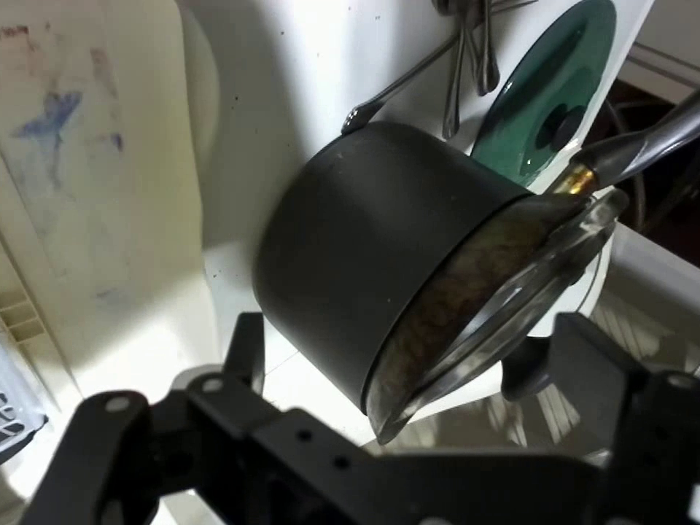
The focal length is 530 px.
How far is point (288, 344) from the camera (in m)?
0.47
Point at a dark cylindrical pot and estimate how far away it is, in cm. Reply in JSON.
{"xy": [391, 195], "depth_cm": 31.4}
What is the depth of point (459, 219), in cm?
28.7
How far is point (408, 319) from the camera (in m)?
0.28
